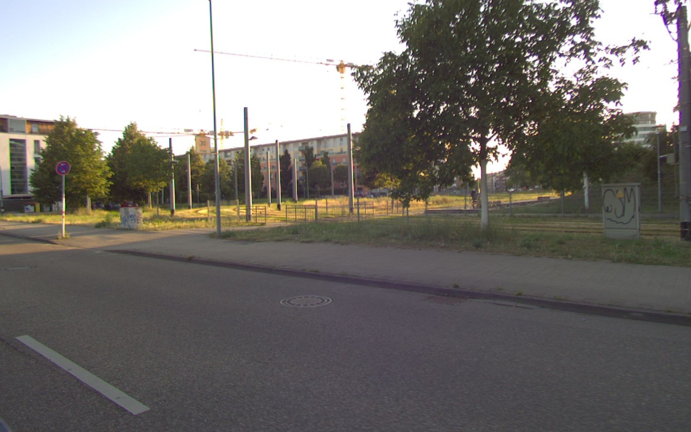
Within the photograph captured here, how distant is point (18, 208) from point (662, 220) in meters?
77.7

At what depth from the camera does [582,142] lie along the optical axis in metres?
10.1

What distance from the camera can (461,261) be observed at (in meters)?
9.33

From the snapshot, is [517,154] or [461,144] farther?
[517,154]

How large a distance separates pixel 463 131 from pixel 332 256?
4434mm

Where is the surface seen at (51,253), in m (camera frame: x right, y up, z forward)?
(-9.44, -1.17, 14.38)

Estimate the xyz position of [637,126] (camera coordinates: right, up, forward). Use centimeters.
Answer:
(644, 193, 985)

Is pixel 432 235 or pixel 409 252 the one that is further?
pixel 432 235

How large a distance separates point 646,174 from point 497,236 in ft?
61.6

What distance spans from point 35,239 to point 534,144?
20349 mm

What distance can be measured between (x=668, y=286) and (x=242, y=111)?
21.6m

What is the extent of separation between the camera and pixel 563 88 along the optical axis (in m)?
12.7

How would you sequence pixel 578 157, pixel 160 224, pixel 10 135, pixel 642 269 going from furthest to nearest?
pixel 10 135, pixel 160 224, pixel 578 157, pixel 642 269

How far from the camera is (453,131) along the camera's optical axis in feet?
39.6

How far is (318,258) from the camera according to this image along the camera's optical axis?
1062 centimetres

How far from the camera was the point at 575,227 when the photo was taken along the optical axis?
18.0 metres

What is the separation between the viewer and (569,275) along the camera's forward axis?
7.65 metres

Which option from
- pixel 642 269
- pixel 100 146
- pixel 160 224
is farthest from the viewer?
pixel 100 146

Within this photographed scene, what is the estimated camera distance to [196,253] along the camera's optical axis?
1243 centimetres

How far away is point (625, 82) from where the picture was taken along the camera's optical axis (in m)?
10.4

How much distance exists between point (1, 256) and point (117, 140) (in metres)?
50.1

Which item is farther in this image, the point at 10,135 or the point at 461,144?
the point at 10,135

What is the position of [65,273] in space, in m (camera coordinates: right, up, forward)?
(-6.18, -1.23, 9.93)
